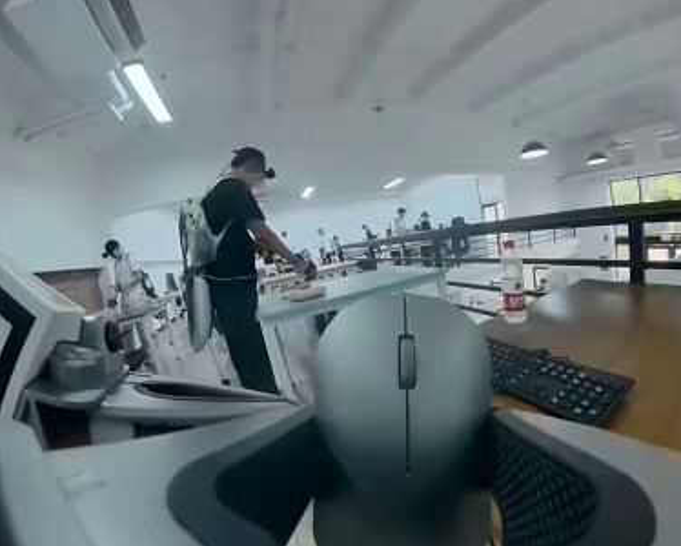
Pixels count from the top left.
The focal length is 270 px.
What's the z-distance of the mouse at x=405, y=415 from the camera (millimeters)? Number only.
77
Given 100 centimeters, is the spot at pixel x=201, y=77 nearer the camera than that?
No
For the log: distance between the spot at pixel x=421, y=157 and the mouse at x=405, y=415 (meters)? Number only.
5.414
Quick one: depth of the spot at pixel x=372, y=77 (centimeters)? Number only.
365.3
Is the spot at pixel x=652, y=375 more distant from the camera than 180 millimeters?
Yes
